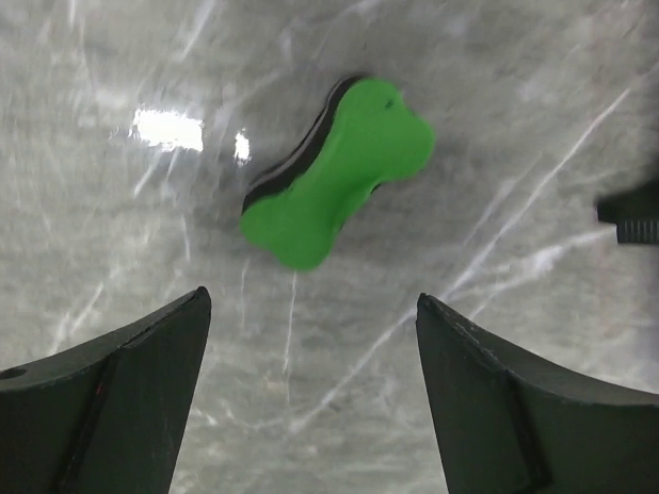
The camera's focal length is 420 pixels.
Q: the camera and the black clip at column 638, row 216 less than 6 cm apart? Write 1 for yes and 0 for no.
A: 0
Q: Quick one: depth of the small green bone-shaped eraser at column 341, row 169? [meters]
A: ~0.141 m
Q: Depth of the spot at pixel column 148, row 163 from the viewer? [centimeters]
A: ~15.8 cm
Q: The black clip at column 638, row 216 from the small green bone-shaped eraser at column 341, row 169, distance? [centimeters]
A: ~11.2 cm
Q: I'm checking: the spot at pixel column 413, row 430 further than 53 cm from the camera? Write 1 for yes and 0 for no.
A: 0
